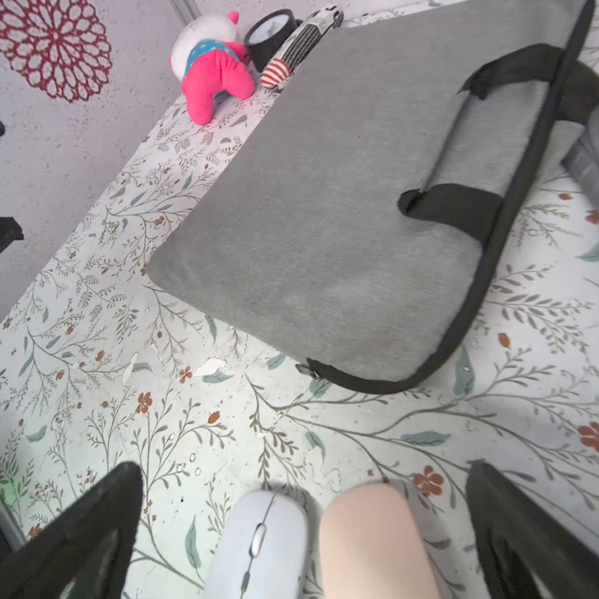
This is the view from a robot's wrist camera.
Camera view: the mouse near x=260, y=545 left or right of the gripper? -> left
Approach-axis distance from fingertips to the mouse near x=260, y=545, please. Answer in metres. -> 0.050 meters
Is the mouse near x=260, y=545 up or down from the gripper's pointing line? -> down
